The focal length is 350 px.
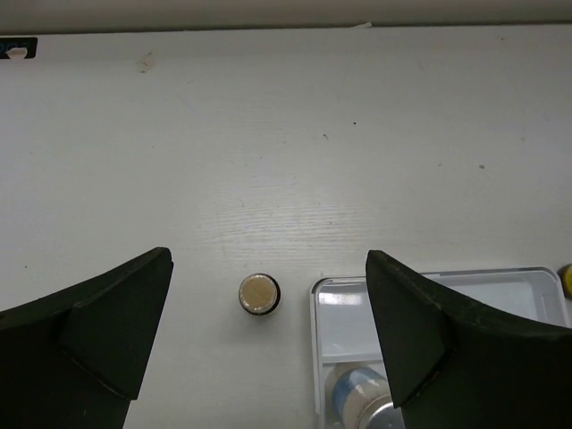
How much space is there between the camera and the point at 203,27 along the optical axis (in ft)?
1.61

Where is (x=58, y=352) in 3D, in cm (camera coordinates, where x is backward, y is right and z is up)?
(-7.7, -4.9, -3.0)

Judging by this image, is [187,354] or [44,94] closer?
[187,354]

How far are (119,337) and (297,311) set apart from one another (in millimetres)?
316

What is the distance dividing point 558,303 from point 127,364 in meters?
0.44

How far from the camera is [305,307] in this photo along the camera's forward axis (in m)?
0.41

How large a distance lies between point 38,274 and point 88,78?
10.45 inches

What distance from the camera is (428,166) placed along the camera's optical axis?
45.0 centimetres

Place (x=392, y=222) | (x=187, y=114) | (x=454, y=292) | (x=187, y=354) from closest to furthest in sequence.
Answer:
(x=454, y=292) → (x=187, y=354) → (x=392, y=222) → (x=187, y=114)

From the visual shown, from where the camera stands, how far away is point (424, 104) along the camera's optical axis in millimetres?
471

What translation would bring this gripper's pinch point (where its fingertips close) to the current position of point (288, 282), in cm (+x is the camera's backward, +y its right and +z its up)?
(-26.2, 1.6, -5.9)

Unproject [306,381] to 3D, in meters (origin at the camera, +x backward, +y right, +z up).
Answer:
(-0.386, 0.030, -0.181)

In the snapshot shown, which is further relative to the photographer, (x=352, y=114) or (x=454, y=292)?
(x=352, y=114)

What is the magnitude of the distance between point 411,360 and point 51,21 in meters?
0.60

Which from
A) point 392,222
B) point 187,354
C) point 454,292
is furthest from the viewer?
point 392,222

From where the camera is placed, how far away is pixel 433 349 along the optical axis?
0.274 ft

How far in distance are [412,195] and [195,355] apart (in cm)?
32.2

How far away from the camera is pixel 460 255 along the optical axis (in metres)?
0.42

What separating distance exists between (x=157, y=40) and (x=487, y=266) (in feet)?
1.73

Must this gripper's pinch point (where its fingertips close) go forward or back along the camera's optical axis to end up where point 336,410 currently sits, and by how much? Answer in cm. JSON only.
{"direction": "forward", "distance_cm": 17.6}

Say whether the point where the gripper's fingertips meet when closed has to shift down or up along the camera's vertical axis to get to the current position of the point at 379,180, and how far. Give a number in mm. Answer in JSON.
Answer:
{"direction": "up", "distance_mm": 63}

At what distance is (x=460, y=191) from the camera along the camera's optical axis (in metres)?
0.44

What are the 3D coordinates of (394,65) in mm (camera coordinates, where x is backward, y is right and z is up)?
(-485, 161, 212)

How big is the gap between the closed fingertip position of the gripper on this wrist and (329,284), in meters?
0.25

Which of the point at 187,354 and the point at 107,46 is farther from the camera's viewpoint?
the point at 107,46

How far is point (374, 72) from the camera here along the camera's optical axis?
48.1cm

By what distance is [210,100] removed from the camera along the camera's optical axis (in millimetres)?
467
